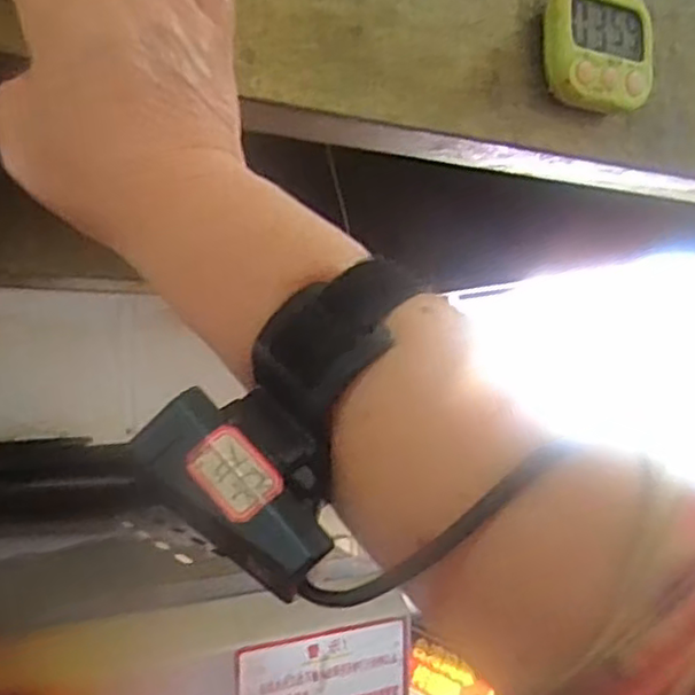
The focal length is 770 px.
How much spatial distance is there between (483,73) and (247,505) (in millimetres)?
326

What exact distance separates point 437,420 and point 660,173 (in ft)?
1.360

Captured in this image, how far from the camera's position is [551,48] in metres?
0.471

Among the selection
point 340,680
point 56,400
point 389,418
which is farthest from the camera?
point 56,400

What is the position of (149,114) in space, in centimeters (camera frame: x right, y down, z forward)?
(-6.7, -7.9, 26.3)

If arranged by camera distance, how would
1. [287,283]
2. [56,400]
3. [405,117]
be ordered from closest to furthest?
1. [287,283]
2. [405,117]
3. [56,400]

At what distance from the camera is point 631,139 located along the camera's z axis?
1.697 feet

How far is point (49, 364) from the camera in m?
1.242

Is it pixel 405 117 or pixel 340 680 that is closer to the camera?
pixel 405 117

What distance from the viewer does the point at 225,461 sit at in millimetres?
234

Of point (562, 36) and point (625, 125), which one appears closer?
point (562, 36)

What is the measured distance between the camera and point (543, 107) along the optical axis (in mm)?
487

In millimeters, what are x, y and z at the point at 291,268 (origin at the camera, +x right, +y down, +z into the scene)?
(-18, -25, 246)

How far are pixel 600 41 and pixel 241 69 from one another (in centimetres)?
22.9

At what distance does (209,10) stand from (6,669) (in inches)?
13.71

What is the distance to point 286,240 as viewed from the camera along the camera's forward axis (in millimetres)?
250

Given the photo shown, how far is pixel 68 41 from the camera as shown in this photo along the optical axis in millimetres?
262

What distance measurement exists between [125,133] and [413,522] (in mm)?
159

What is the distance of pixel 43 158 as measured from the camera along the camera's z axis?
0.907 feet

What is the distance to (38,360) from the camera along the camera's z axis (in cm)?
124.0

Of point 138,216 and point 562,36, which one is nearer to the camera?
point 138,216

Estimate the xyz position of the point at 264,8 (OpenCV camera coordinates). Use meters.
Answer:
(-0.041, -0.167, 0.388)

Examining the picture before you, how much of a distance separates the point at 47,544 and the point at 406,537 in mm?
450
